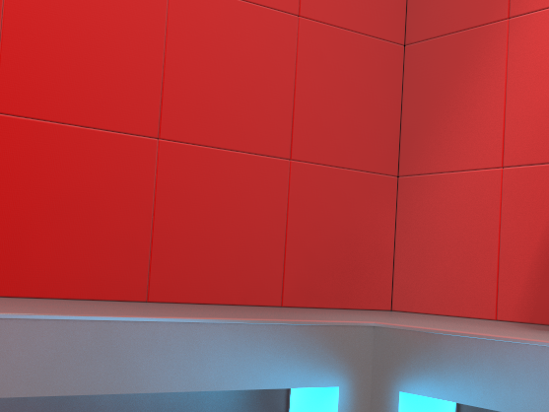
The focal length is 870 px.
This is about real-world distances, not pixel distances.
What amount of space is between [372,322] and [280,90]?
3.64ft

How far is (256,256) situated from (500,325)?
846 millimetres

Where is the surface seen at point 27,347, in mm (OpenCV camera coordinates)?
(-457, 262, 1627)

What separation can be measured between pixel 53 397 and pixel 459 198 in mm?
1640

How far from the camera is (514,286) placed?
276cm

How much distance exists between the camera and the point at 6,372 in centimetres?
160

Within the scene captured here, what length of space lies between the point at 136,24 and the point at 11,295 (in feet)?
2.91

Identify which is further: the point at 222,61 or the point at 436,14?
the point at 436,14

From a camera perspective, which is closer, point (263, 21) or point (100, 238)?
point (100, 238)

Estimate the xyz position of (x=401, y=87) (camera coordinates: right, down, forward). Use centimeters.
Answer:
(48, -45, 329)

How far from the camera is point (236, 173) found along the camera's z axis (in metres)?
2.85

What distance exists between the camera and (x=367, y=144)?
3.18m

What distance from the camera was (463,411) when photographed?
6.94 ft

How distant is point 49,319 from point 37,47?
3.57 feet

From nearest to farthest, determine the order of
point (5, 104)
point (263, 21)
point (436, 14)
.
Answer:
point (5, 104) → point (263, 21) → point (436, 14)

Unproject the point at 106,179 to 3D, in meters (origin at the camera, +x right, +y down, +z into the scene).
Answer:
(-0.49, -0.08, 2.59)

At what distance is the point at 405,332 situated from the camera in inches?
79.6

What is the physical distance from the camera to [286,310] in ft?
8.60

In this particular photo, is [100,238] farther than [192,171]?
No

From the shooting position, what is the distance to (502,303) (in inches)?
110

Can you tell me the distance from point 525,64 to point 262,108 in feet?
2.85

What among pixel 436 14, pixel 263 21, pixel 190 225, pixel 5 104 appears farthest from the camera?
pixel 436 14

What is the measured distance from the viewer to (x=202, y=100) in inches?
110
